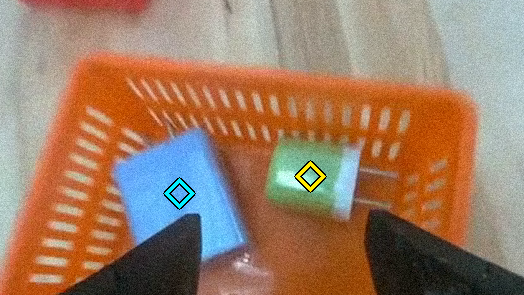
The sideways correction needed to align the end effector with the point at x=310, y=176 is 0.013 metres right.
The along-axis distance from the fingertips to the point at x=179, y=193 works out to 0.060 metres.
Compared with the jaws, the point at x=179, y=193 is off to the left.
